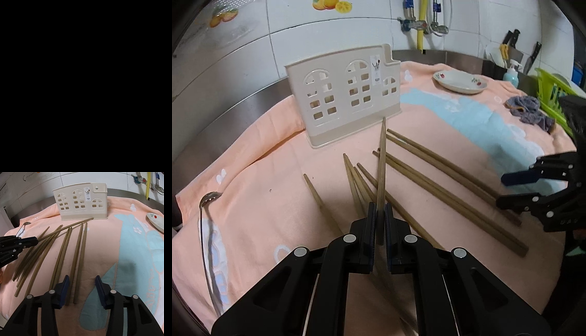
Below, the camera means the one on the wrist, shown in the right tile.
Q: From the camera, how far is the wooden chopstick seen at (382, 166)?
A) 4.1 in B) 2.2 in C) 13.8 in D) 7.5 in
A: D
Q: Out of the cream house-shaped utensil holder seen at (345, 96) and pixel (419, 265), which one is the farther away?
A) the cream house-shaped utensil holder seen at (345, 96) B) pixel (419, 265)
A: A
Q: How much distance separates the camera from pixel (388, 153)?
A) 8.7 in B) 19.9 in C) 5.7 in D) 13.1 in
A: A
Q: Pixel (368, 212) is it farther from camera than pixel (486, 148)?
A) Yes B) No
A: B
Q: Which has the larger distance to the camera, pixel (333, 93) or pixel (297, 55)?
A) pixel (297, 55) B) pixel (333, 93)
A: A
Q: i need the depth for pixel (307, 40)
A) 14.5 in B) 8.9 in C) 3.4 in D) 5.5 in
A: B
Q: I'd like to know the distance between the cream house-shaped utensil holder seen at (345, 96) and the wooden chopstick seen at (382, 166).
A) 12.0 in B) 4.8 in C) 7.6 in
A: B
